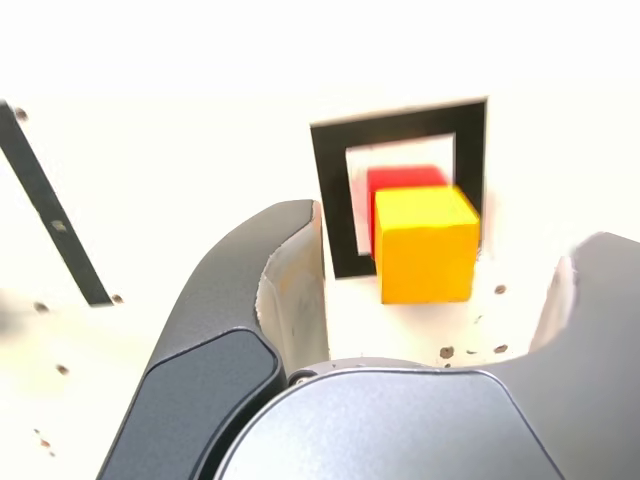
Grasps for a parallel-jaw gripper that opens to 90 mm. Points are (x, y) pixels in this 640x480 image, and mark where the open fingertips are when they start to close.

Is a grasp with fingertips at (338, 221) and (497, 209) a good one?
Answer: Yes

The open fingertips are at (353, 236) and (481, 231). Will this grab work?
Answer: Yes

